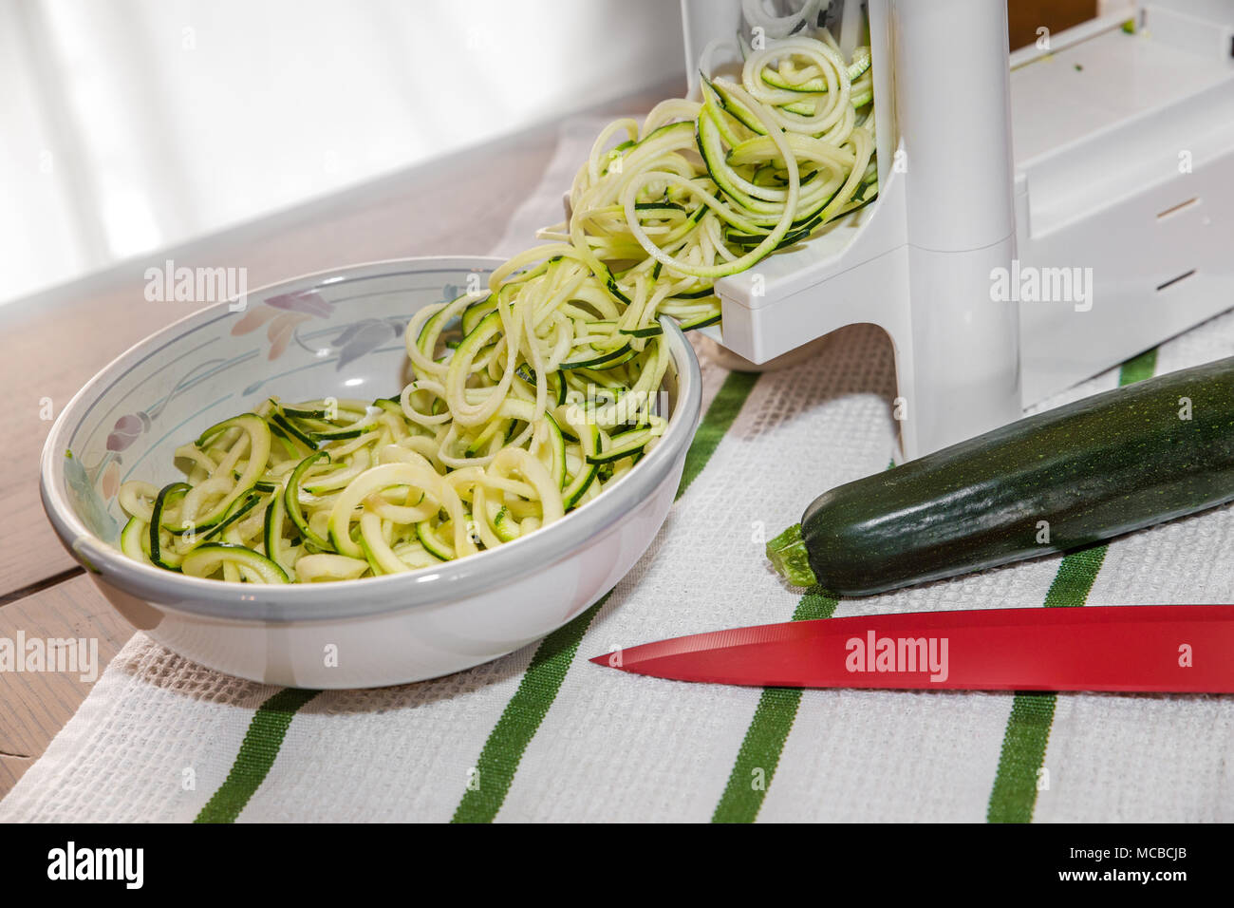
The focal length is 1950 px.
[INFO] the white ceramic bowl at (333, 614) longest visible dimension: 20 cm
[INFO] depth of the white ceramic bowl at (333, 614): 60 cm
